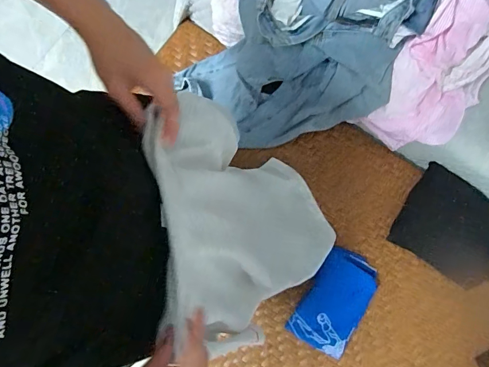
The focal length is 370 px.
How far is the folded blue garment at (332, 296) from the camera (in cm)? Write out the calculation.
Edge pixels: (360, 255), (310, 346)
True size ≈ 22.3 cm
Size in the image = √((360 - 310)² + (346 - 255)²) = 104 px
Distance = focal length · true size / size in the image = 370 · 22.3 / 104 = 79.3 cm
